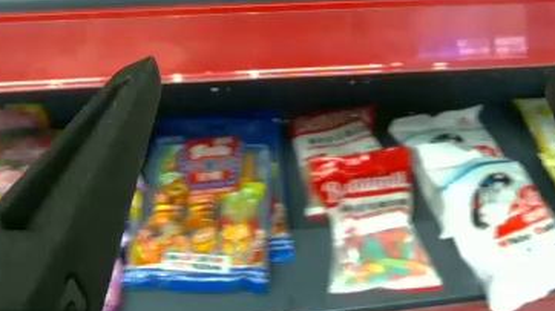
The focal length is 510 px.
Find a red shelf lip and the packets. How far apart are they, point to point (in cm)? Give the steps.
Red shelf lip: at (321, 39), depth ≈ 25.8 cm
Packets: at (367, 215), depth ≈ 57.8 cm
Gap in the image plane ≈ 17.2 cm
Depth gap = 57.8 - 25.8 = 32.0 cm
Total distance = sqrt(gap in the image plane^2 + depth gap^2) = sqrt(17.2^2 + 32.0^2) = 36.3 cm
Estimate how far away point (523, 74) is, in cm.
69.9
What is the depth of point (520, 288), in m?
0.53
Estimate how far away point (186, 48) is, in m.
0.26
